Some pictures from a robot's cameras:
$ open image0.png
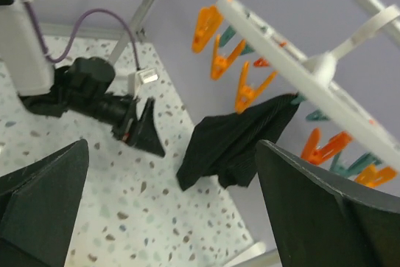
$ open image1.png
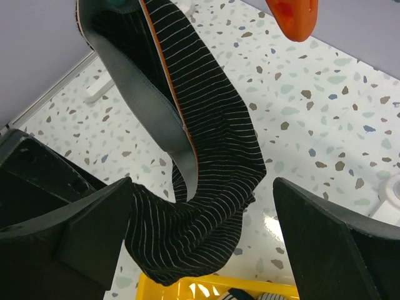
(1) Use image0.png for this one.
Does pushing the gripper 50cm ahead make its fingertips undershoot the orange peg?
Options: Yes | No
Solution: No
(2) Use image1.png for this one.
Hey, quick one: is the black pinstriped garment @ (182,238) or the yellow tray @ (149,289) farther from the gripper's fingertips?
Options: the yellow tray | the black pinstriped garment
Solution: the yellow tray
